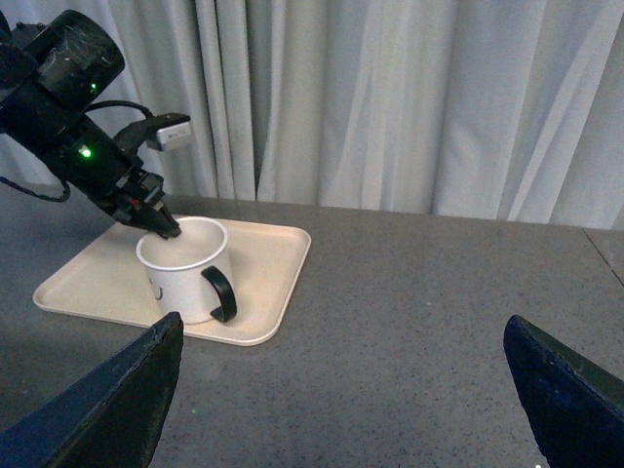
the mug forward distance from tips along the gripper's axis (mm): 238
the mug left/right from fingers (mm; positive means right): -143
